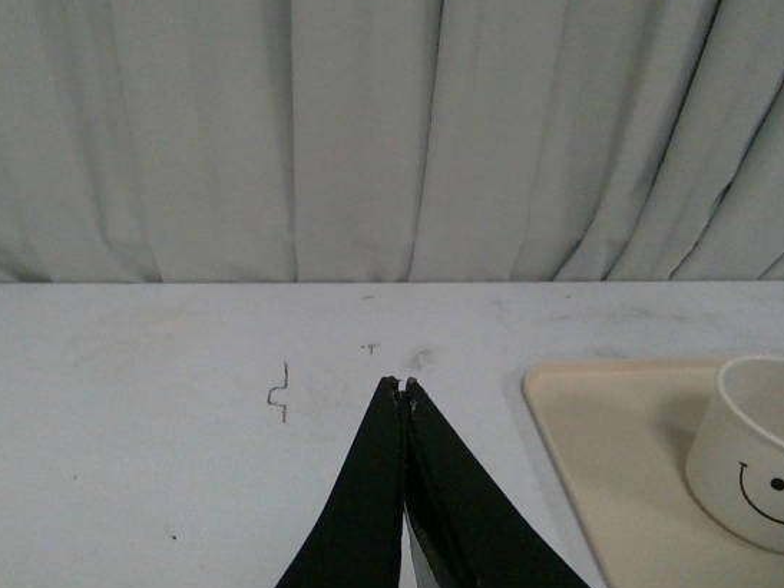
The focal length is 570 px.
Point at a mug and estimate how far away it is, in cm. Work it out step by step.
Location: (741, 453)
Opposite edges: (739, 357), (739, 535)
Size in pixels = 535 - 357 = 178 px
Physical size ≈ 10.9 cm
Depth = focal length · physical size / size in pixels = 570 · 10.9 / 178 = 34.9 cm
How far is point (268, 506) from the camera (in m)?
0.382
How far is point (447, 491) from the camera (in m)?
0.072
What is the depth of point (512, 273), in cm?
61.6
